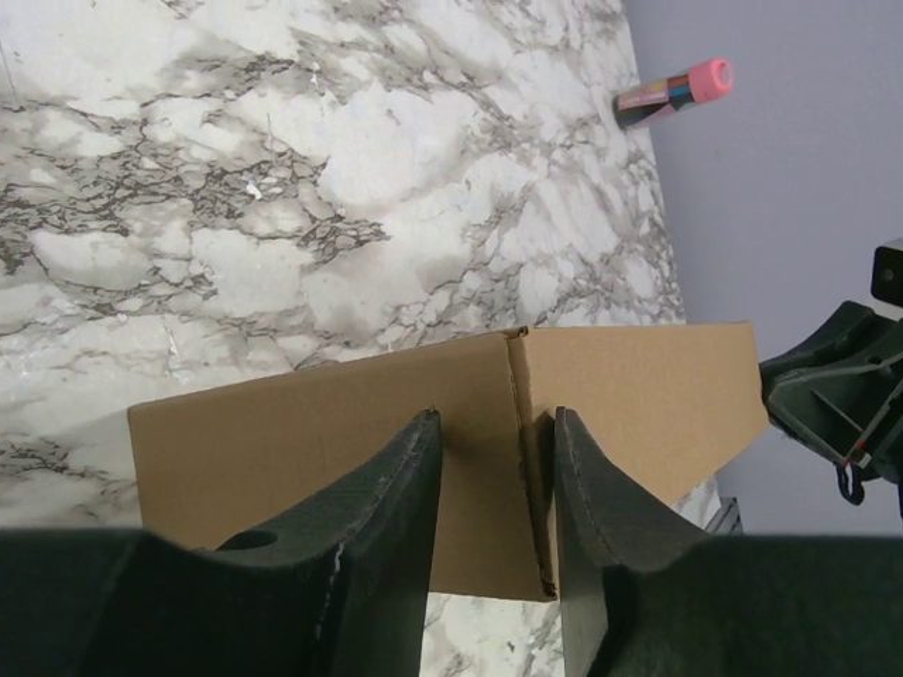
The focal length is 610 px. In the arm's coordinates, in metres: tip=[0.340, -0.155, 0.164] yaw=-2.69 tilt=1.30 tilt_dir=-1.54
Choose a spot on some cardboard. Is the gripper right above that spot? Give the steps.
Cardboard: at (247, 444)
Spot straight below the gripper: (162, 442)
Gap right in the image ≈ -0.013 m (measured in the arm's xy plane; from this camera angle, the point appears right of the landing spot)
Gap up in the image ≈ -0.004 m
Image right, in the arm's axes = (cos(yaw), sin(yaw)) = (cos(-2.69), sin(-2.69)) = (-0.900, -0.436)
Image up, in the arm's axes = (-sin(yaw), cos(yaw)) = (0.436, -0.900)
Move = gap right · image right + gap up · image up = -0.013 · (-0.900, -0.436) + (-0.004) · (0.436, -0.900) = (0.010, 0.009) m
Target = tip + move = (0.340, -0.155) + (0.010, 0.009) = (0.350, -0.146) m
Length of the move = √(0.010² + 0.009²) = 0.013 m
Lined up (within 0.02 m)? 0.013 < 0.02, so yes
